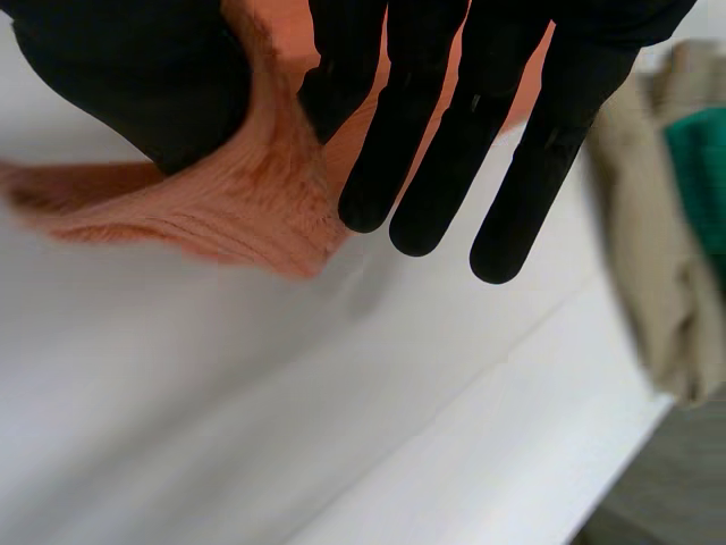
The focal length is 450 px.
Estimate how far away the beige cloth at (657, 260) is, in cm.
30.8
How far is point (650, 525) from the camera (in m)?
1.064
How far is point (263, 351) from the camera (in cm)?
18.9
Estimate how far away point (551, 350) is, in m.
0.270
